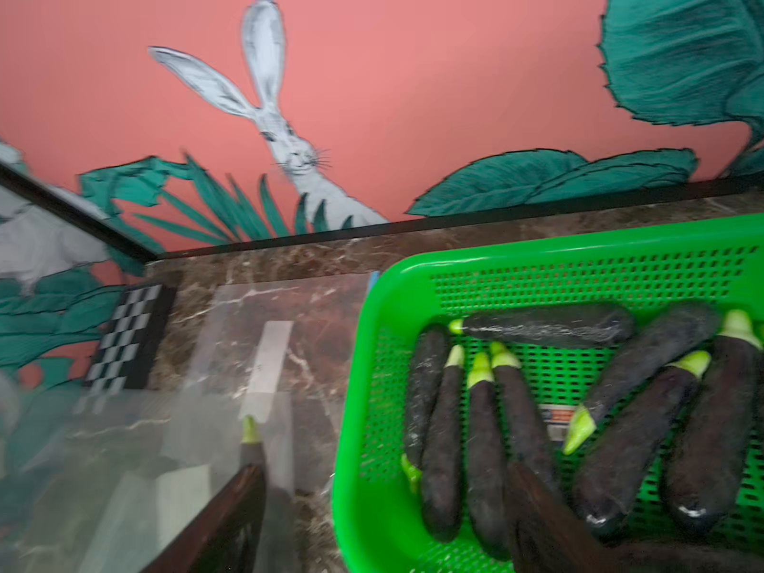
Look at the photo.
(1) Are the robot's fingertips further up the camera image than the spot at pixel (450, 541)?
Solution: yes
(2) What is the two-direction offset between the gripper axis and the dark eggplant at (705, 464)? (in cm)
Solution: right 22.6 cm, then down 11.1 cm
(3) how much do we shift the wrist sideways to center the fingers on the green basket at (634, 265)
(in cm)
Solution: right 20.9 cm
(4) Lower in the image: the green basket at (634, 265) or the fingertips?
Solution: the fingertips
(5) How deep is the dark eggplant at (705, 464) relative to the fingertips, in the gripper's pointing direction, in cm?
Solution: around 9.1 cm
